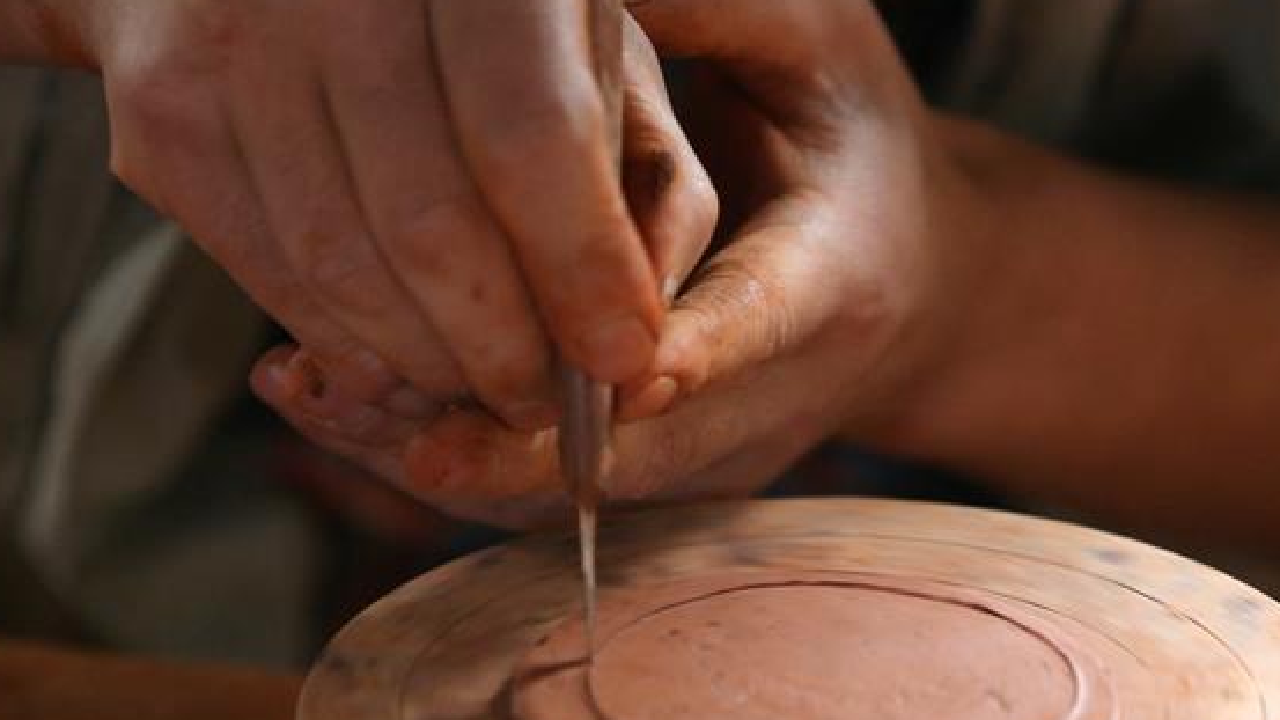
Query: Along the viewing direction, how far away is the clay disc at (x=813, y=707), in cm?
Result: 61.9
